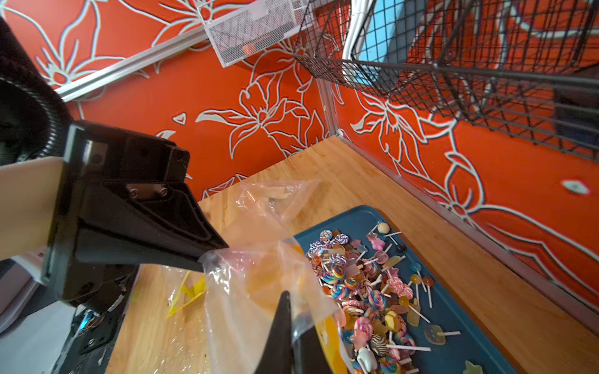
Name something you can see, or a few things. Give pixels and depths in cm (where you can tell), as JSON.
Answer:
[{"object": "candies", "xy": [366, 291], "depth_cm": 31.7}, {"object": "bag", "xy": [259, 285]}, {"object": "tray", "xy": [470, 323], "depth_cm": 27.7}]

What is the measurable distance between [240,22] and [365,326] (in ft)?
2.025

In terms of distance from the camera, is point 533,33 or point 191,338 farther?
point 191,338

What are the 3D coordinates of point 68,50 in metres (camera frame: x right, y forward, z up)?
(-0.565, 0.525, 0.307)

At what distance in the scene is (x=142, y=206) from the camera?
0.128m

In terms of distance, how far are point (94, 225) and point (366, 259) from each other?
36.7 cm

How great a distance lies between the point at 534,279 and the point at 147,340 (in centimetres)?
68.2

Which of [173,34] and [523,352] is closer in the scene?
[523,352]

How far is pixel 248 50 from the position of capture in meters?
0.528

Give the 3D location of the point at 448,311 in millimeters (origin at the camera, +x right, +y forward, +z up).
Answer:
(220, 295, -171)

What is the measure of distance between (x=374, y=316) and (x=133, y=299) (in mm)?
562

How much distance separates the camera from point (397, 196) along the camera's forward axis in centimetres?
48.6

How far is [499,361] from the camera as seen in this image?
24.5 centimetres

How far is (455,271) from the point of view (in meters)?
0.334

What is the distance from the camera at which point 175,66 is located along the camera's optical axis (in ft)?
1.993

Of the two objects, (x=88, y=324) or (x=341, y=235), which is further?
(x=88, y=324)

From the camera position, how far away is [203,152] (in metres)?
0.741

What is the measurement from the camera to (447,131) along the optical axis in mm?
395
